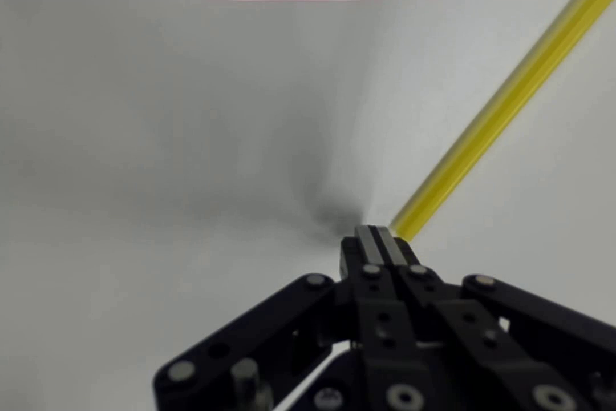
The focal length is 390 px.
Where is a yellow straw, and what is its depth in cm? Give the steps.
Position in the image: (426, 204)
Edge pixels: (487, 102), (509, 121)
Span in pixels = √((509 - 487)² + (121 - 102)²) = 29 px
Physical span ≈ 1.3 cm
Depth = focal length · physical span / span in pixels = 390 · 1.3 / 29 = 17.5 cm
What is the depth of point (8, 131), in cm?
13.5
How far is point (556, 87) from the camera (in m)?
0.16
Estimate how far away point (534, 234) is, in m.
0.20
